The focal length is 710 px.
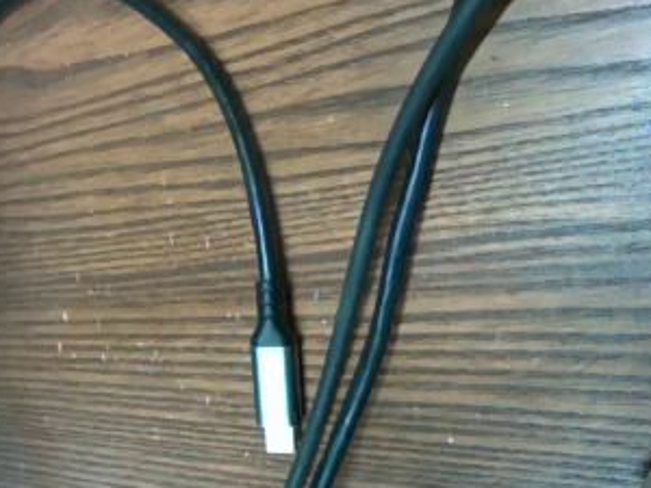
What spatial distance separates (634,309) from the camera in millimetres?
129

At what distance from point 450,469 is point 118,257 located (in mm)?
111

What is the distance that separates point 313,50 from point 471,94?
40mm

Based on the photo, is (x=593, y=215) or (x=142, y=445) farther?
(x=142, y=445)

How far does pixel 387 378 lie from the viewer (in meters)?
0.160

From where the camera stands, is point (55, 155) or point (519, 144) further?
point (55, 155)

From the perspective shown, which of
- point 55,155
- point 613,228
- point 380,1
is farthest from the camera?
point 55,155

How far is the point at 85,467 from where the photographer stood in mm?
223

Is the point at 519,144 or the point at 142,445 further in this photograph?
the point at 142,445

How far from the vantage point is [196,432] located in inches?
7.67

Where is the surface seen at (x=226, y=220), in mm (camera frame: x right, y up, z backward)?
(-25, 6, -181)

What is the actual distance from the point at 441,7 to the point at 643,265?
0.065 m

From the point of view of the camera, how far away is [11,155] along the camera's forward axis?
226 mm

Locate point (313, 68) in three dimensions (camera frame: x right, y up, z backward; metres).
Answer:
(-0.002, 0.040, -0.163)

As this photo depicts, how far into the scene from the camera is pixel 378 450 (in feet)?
0.533

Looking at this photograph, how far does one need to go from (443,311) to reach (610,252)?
0.037 meters

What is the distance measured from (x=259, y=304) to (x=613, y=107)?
0.297 feet

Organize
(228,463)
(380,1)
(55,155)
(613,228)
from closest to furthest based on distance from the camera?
1. (613,228)
2. (380,1)
3. (228,463)
4. (55,155)

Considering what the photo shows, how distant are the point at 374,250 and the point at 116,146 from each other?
0.086m

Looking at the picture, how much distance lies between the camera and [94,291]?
0.211 m

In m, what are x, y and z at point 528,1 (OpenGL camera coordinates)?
(0.039, 0.046, -0.135)

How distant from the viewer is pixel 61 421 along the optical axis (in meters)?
0.227

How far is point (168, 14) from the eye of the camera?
0.603 feet
